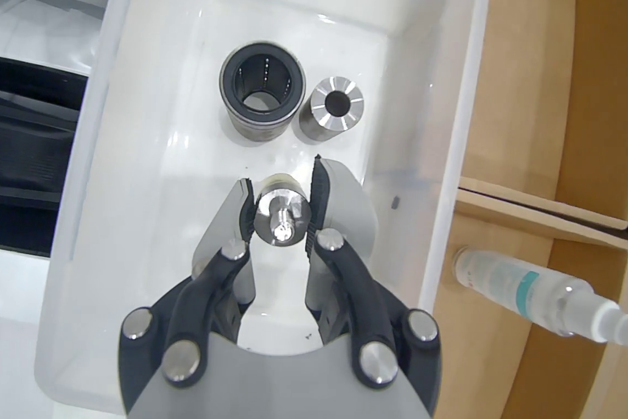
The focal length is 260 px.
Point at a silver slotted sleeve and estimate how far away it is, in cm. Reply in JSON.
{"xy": [332, 107], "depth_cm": 18.9}
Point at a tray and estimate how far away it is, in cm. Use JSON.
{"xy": [466, 82], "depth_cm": 14.2}
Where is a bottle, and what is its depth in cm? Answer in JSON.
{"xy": [526, 290], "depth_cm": 17.2}
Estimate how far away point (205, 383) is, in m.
0.054
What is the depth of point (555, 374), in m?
0.224
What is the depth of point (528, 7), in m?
0.251
